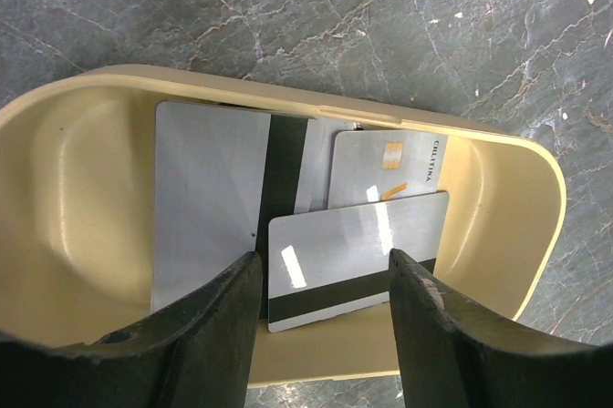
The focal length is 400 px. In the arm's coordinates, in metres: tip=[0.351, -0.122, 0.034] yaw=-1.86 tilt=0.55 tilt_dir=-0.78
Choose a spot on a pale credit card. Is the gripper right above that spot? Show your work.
Pale credit card: at (388, 159)
Going straight down, the gripper lands at: (317, 245)
Offset right in the image ≈ 0.029 m
Offset up in the image ≈ 0.032 m
Image right, in the arm's axes = (cos(yaw), sin(yaw)) = (cos(-1.86), sin(-1.86)) = (-0.285, -0.958)
Image up, in the arm's axes = (-sin(yaw), cos(yaw)) = (0.958, -0.285)
Move = offset right × image right + offset up × image up = 0.029 × (-0.285, -0.958) + 0.032 × (0.958, -0.285) = (0.022, -0.037) m
Target = tip + move = (0.351, -0.122) + (0.022, -0.037) = (0.373, -0.159) m
Length of the move = √(0.022² + (-0.037)²) = 0.043 m
Lined up (within 0.02 m)? 0.043 ≥ 0.02, so no
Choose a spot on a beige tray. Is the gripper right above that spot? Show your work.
Beige tray: at (55, 178)
Going straight down, the gripper lands at: (317, 245)
Offset right in the image ≈ -0.087 m
Offset up in the image ≈ 0.034 m
Image right, in the arm's axes = (cos(yaw), sin(yaw)) = (cos(-1.86), sin(-1.86)) = (-0.285, -0.958)
Image up, in the arm's axes = (-sin(yaw), cos(yaw)) = (0.958, -0.285)
Move = offset right × image right + offset up × image up = -0.087 × (-0.285, -0.958) + 0.034 × (0.958, -0.285) = (0.057, 0.074) m
Target = tip + move = (0.351, -0.122) + (0.057, 0.074) = (0.408, -0.048) m
Length of the move = √(0.057² + 0.074²) = 0.093 m
Lined up (within 0.02 m)? 0.093 ≥ 0.02, so no
